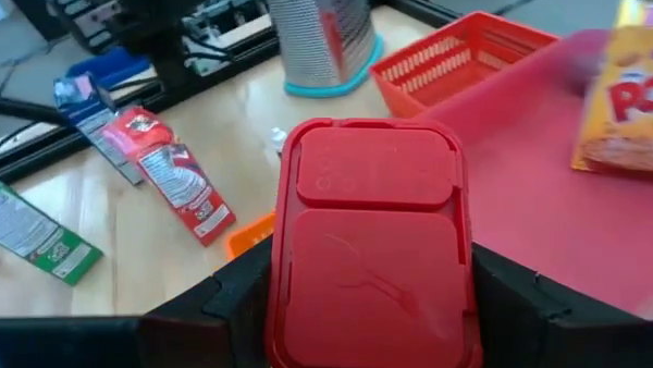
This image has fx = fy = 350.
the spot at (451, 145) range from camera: 9.1 centimeters.
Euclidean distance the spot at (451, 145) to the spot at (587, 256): 22.7 centimeters.
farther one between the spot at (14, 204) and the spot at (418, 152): The spot at (14, 204).
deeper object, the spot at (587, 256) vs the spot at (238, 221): The spot at (238, 221).
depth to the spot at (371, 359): 7.5 centimeters.
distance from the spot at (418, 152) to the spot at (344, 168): 1.9 centimeters.
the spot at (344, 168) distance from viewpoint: 8.9 centimeters.
